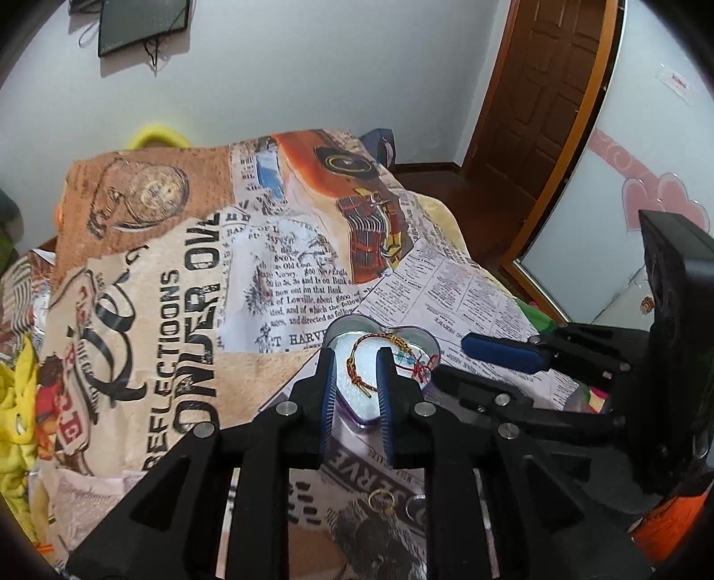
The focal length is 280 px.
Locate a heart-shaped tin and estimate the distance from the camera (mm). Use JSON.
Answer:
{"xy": [417, 335], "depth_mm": 238}

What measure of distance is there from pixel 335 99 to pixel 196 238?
1303 millimetres

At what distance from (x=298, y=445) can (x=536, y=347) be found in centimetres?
13.8

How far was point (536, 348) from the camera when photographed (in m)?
0.132

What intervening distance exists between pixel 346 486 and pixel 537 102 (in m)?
2.033

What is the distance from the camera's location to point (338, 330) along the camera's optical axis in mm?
239

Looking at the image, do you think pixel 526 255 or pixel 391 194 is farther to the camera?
pixel 526 255

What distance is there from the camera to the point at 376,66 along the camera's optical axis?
43.92 inches

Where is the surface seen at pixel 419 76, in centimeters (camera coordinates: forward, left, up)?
(126.8, -37.4, 127.4)

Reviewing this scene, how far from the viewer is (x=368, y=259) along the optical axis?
1.126 ft

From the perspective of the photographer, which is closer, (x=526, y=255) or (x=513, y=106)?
(x=526, y=255)

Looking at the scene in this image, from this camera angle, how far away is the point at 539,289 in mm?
1093

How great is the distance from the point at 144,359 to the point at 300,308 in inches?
6.57

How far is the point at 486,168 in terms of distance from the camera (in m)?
1.759

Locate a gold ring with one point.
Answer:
(381, 498)

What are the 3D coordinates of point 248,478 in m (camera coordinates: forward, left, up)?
(0.050, 0.026, -0.046)

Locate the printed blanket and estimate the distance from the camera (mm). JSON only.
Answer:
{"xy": [178, 290], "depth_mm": 239}

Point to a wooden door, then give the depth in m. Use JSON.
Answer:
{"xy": [549, 89], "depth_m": 1.049}

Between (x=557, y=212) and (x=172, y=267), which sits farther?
(x=557, y=212)

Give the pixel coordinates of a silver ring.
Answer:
[413,507]

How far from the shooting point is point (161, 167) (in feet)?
1.262

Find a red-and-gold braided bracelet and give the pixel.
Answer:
(352,370)

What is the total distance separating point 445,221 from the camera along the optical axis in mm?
507
